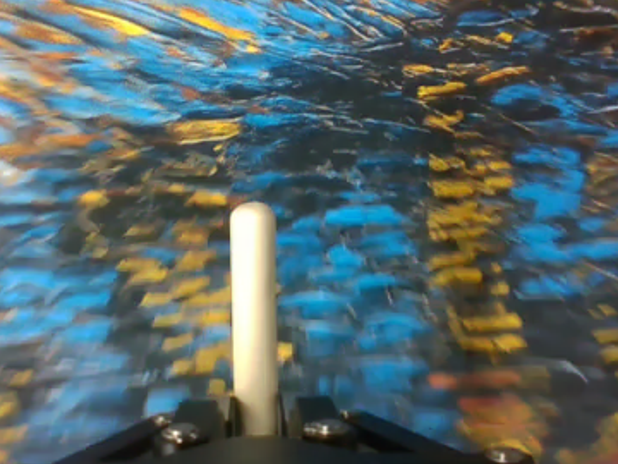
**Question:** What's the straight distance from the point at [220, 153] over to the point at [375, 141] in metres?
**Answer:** The distance of the point at [220, 153] from the point at [375, 141] is about 0.076 m.

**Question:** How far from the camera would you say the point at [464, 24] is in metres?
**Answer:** The range from the camera to the point at [464, 24] is 0.380 m.

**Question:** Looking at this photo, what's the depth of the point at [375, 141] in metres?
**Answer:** The distance from the camera to the point at [375, 141] comes out to 0.383 m.

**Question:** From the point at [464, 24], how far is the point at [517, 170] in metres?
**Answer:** The straight-line distance between the point at [464, 24] and the point at [517, 170] is 0.078 m.

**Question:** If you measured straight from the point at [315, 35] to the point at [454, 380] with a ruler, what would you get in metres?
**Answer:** In the real scene, the point at [315, 35] and the point at [454, 380] are separated by 0.191 m, point to point.

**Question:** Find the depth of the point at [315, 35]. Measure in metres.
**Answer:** The point at [315, 35] lies at roughly 0.369 m from the camera.

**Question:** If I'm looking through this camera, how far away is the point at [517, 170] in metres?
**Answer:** The depth of the point at [517, 170] is 0.398 m.

